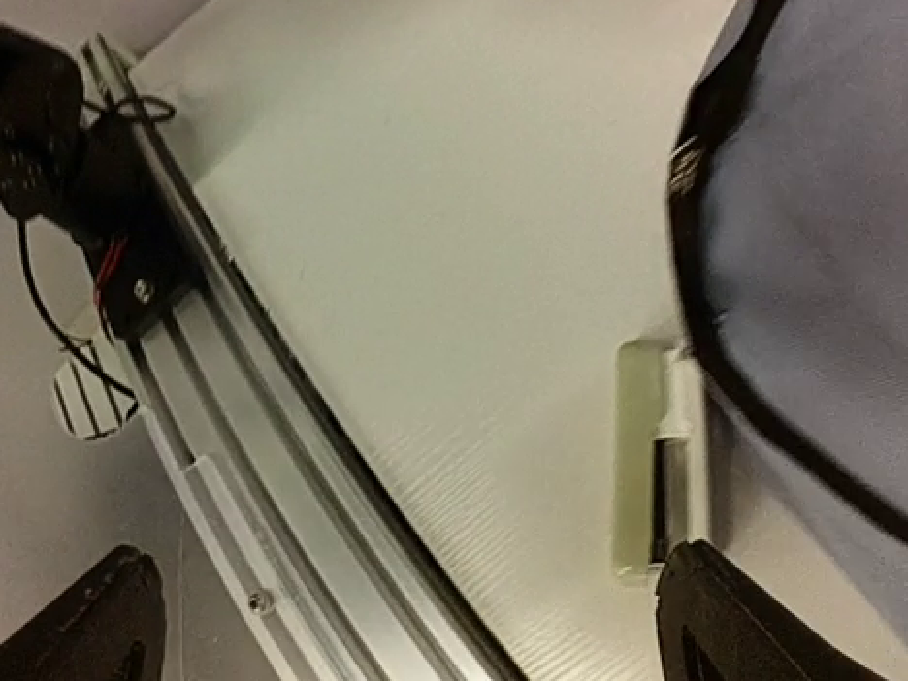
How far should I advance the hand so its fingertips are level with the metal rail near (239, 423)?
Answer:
roughly 20.1cm
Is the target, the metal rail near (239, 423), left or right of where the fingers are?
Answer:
left
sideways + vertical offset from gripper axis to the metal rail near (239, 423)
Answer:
9.6cm left, then 14.7cm down
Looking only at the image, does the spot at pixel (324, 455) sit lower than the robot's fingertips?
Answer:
no
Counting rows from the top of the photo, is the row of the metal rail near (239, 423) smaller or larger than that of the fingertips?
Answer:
smaller
